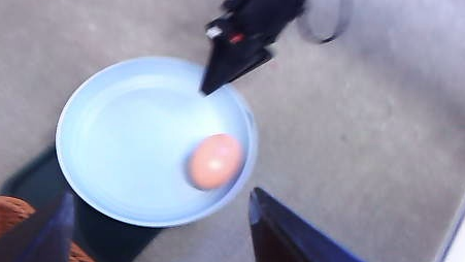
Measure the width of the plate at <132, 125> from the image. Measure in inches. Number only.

8.5

